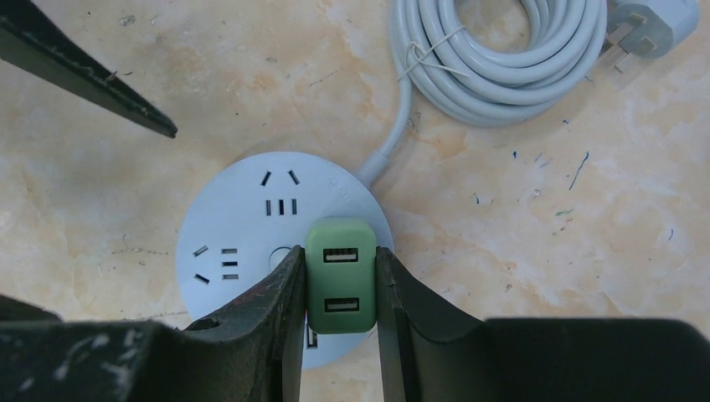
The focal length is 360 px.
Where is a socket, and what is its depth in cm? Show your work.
Location: (257, 207)
Edges: (176, 255), (365, 187)
Apparent span = √((365 − 176)² + (255 − 187)²) = 201 px
True span ≈ 9.7 cm
Depth = focal length × true span / apparent span = 360 × 9.7 / 201 = 17.4 cm
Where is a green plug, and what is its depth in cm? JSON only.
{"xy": [341, 243], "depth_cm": 13.0}
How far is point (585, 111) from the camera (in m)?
0.208
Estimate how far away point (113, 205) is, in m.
0.205
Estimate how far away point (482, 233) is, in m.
0.207
